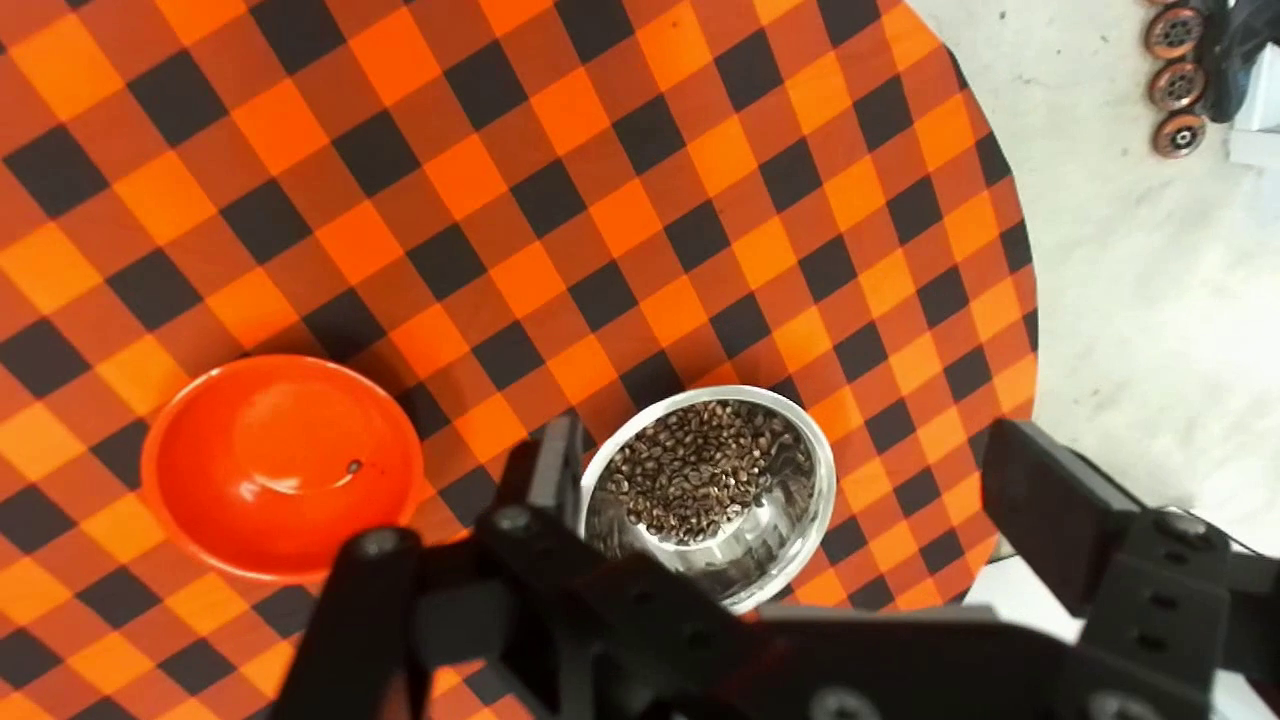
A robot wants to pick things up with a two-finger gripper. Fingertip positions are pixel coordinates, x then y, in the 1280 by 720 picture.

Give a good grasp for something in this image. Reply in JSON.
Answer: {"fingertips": [[148, 404], [231, 426]]}

